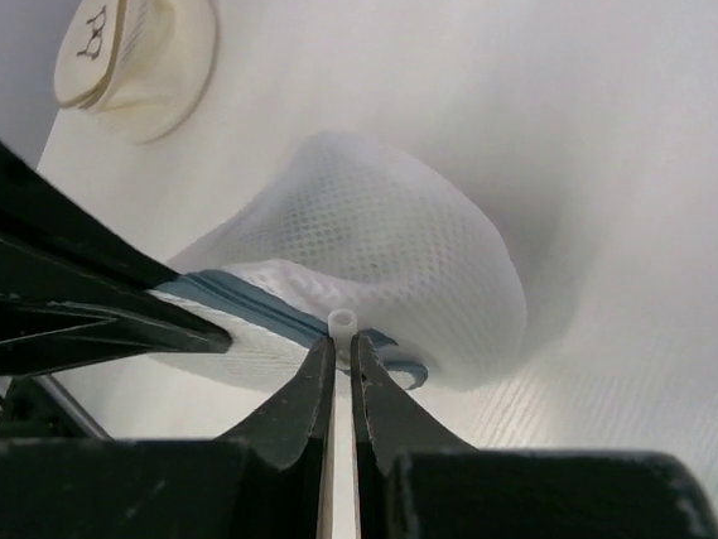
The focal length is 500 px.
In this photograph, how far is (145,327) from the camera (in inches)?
6.61

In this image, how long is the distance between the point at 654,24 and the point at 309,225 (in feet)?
0.773

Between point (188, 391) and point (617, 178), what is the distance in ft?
1.142

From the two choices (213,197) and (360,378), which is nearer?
(360,378)

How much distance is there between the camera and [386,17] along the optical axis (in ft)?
1.199

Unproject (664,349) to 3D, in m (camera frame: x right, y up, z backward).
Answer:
(0.157, -0.041, -0.250)

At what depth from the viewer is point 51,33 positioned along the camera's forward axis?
596mm

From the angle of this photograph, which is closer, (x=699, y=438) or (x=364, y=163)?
(x=364, y=163)

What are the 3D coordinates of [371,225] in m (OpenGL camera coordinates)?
(0.005, 0.017, -0.190)

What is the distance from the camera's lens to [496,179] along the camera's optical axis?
1.008 feet

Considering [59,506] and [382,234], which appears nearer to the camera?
[59,506]

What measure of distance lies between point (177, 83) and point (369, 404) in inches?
17.27

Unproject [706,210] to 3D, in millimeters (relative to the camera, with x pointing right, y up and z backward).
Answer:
(178, 30, -251)

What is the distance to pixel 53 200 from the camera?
0.478ft

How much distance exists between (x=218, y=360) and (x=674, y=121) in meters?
0.262

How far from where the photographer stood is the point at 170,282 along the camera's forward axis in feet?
0.529

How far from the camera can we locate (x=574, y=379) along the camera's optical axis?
269mm

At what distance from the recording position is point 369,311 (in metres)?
0.165

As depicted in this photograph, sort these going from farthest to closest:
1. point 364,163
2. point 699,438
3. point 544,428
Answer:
point 544,428, point 699,438, point 364,163

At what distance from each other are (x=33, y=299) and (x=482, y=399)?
23.4cm

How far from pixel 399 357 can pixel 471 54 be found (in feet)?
0.780

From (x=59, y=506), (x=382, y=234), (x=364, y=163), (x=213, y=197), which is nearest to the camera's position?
(x=59, y=506)

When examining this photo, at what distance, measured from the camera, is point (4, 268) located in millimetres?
131
